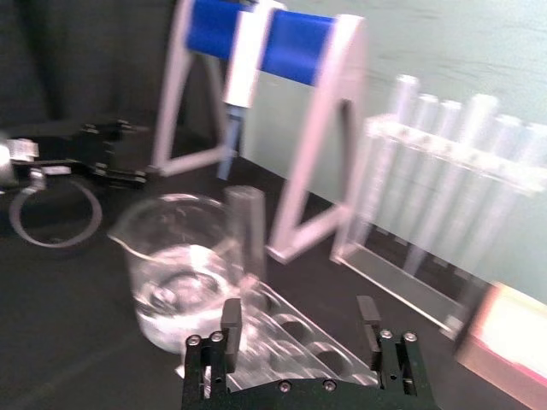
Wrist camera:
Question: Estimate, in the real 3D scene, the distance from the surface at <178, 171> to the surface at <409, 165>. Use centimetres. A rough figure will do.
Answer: Looks like 49 cm.

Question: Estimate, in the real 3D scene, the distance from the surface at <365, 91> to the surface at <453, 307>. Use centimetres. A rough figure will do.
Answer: Looks like 54 cm.

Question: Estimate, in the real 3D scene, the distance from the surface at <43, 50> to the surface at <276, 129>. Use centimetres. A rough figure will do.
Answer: Looks like 57 cm.

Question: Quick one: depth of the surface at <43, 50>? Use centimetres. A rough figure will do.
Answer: Roughly 68 cm from the viewpoint.

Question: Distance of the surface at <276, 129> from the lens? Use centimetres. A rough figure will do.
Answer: Approximately 98 cm.

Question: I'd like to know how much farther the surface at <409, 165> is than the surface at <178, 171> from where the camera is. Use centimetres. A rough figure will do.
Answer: Looks like 14 cm.

